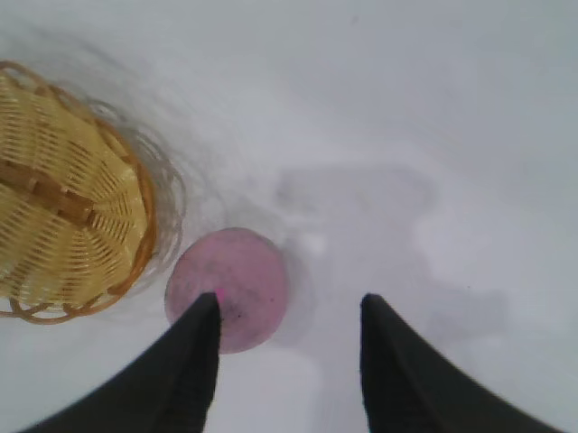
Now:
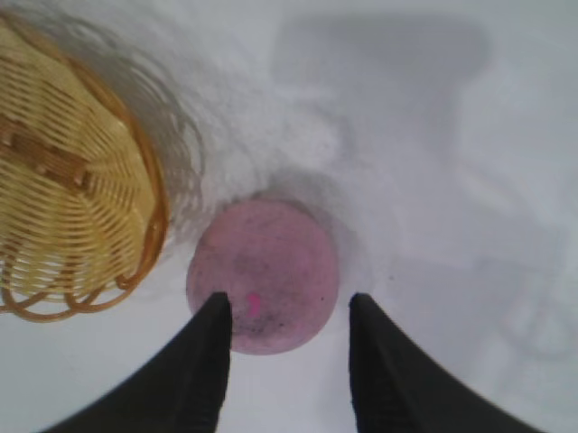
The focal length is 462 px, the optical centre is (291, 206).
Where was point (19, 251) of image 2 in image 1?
[28, 273]
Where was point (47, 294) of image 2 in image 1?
[48, 305]
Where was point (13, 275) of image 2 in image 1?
[21, 291]
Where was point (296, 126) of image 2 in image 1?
[258, 179]
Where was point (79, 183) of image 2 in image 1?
[84, 220]
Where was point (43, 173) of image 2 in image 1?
[56, 212]
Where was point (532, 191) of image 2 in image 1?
[429, 227]
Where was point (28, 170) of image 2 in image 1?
[44, 210]
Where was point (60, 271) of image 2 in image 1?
[61, 289]
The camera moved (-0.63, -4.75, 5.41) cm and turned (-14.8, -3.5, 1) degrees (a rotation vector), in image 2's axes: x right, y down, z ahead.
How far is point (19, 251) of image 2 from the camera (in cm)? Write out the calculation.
Match in image 1: (28, 273)
Lens distortion: small
With the camera's turn undone = (28, 273) rotated by (14.8, 3.5, -1) degrees = (66, 157)
Disparity in y = 157 - 251 = -94 px
Pixels from centre = 157 - 206 = -49 px
Depth = (focal length * move down - pixels from centre * move ahead) / disparity = (462 * (-4.75) - (-49) * 5.41) / (-94) = (-2194.5 - (-265.09)) / (-94) = -1929.41 / (-94) = 20.5 cm
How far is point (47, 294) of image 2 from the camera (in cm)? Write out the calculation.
Match in image 1: (48, 305)
Lens distortion: small
With the camera's turn undone = (48, 305) rotated by (14.8, 3.5, -1) degrees = (88, 187)
Disparity in y = 187 - 294 = -107 px
Pixels from centre = 187 - 206 = -19 px
Depth = (focal length * move down - pixels from centre * move ahead) / disparity = (462 * (-4.75) - (-19) * 5.41) / (-107) = (-2194.5 - (-102.79)) / (-107) = -2091.71 / (-107) = 19.5 cm
